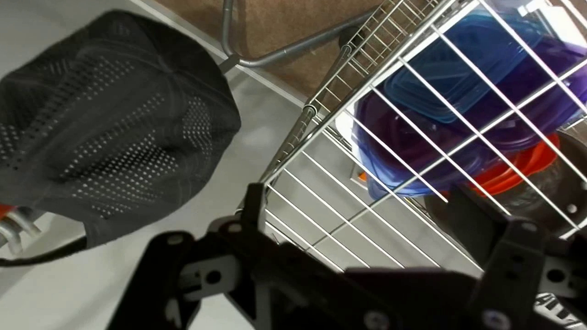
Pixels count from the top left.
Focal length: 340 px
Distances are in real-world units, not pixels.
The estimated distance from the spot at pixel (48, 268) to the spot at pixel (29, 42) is 0.585 metres.
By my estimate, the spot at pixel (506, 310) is 0.071 metres from the camera.
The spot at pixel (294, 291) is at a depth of 0.082 metres.
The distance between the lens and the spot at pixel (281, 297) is 0.095 metres.
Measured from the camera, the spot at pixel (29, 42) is 0.805 metres away.
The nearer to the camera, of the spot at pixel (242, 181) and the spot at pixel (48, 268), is the spot at pixel (48, 268).
